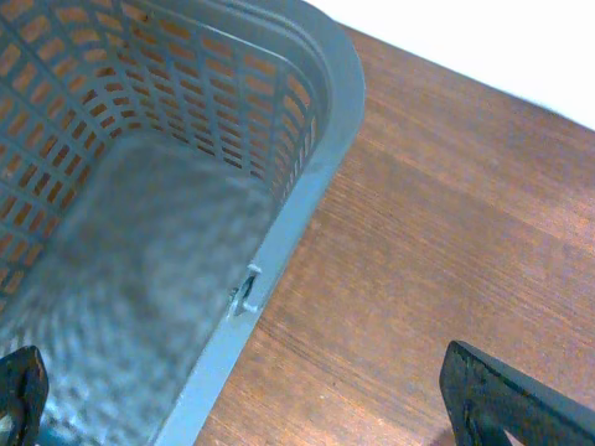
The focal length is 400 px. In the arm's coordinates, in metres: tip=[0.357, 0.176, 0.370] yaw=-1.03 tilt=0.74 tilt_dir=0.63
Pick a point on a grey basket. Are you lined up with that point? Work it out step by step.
Grey basket: at (172, 107)
Going straight down, the gripper lands at: (272, 344)
Gap right in the image ≈ -0.100 m
Gap up in the image ≈ 0.237 m
Image right, in the arm's axes = (cos(yaw), sin(yaw)) = (cos(-1.03), sin(-1.03)) = (0.515, -0.857)
Image up, in the arm's axes = (-sin(yaw), cos(yaw)) = (0.857, 0.515)
Move = gap right × image right + gap up × image up = -0.100 × (0.515, -0.857) + 0.237 × (0.857, 0.515) = (0.152, 0.208) m
Target = tip + move = (0.357, 0.176) + (0.152, 0.208) = (0.509, 0.384) m
Length of the move = √(0.152² + 0.208²) = 0.258 m
Lined up (within 0.02 m)? 0.258 ≥ 0.02, so no
